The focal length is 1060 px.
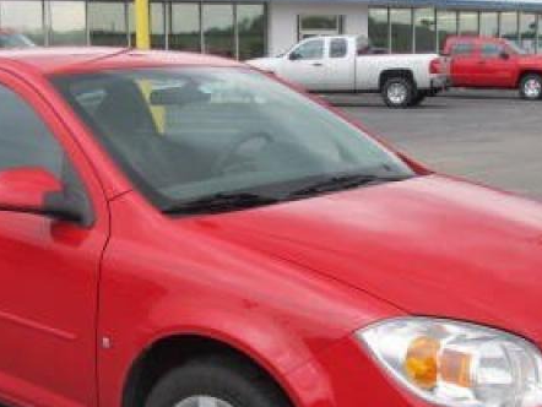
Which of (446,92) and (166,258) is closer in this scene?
(166,258)

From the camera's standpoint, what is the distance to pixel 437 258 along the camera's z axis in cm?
318

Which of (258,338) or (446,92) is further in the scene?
(446,92)

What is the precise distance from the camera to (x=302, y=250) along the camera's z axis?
3.15 metres

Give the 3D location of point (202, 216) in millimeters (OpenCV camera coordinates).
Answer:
(-220, 42, 3416)

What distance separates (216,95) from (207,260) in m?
1.24

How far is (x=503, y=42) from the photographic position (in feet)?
103

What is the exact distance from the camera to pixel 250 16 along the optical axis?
3236cm

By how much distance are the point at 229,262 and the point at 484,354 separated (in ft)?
2.57

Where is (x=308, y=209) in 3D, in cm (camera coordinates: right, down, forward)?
(12, 2, 354)

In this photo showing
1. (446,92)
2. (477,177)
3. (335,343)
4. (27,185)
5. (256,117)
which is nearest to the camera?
(335,343)

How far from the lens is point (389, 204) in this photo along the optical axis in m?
3.67

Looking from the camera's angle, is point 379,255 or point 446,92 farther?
point 446,92

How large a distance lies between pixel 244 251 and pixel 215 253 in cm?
9

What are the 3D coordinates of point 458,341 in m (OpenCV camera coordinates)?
(0.50, 0.37, 2.85)

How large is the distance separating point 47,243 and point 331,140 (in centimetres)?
134

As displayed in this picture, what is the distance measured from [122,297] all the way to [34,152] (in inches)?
31.2

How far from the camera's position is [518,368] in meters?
2.85

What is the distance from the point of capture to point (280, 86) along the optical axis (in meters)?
4.76

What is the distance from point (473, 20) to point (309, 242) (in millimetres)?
38515

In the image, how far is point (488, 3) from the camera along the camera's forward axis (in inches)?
1535

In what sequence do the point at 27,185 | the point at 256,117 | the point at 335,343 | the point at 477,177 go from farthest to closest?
1. the point at 477,177
2. the point at 256,117
3. the point at 27,185
4. the point at 335,343

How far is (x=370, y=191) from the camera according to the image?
383cm
